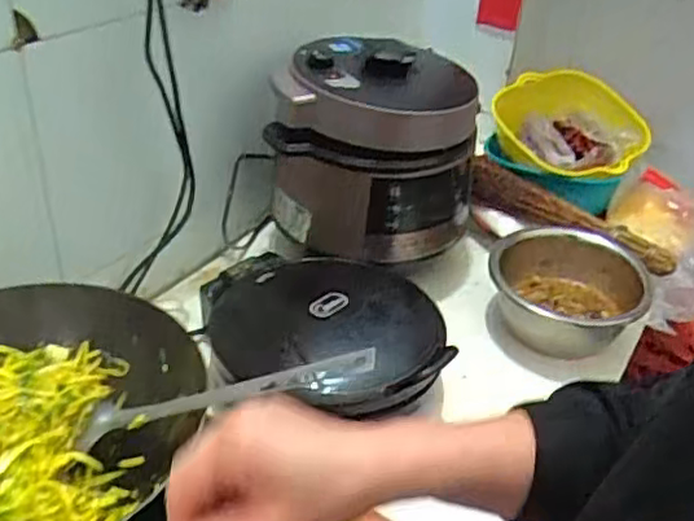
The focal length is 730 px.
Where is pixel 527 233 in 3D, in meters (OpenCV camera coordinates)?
(0.266, -0.039, 1.077)

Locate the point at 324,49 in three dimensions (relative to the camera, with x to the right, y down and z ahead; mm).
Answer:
(-31, -289, 1004)

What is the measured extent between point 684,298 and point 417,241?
0.409 metres

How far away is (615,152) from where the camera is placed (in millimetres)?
1178

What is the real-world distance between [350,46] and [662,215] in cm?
56.4

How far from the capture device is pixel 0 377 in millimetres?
694

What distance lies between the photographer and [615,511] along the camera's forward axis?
280mm

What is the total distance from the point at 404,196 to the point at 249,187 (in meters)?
0.308

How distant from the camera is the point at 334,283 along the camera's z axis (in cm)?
99.0

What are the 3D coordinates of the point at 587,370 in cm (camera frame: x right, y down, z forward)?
(33.0, 15.0, 100.5)

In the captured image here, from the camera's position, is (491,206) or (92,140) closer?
(92,140)

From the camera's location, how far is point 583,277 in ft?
3.481

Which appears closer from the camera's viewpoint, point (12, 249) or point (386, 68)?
point (12, 249)

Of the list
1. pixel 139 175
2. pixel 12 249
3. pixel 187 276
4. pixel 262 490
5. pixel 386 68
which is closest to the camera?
pixel 262 490

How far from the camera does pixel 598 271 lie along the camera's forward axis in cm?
106.1

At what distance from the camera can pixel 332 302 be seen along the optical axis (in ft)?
2.908

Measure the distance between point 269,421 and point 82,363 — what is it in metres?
0.421

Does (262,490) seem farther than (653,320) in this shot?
No

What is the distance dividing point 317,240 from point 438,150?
0.249 meters

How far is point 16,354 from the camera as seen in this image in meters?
0.728

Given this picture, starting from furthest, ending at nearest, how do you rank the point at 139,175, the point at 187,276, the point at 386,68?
the point at 187,276, the point at 386,68, the point at 139,175

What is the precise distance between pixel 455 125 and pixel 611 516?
72.3cm

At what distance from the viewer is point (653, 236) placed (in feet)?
3.724
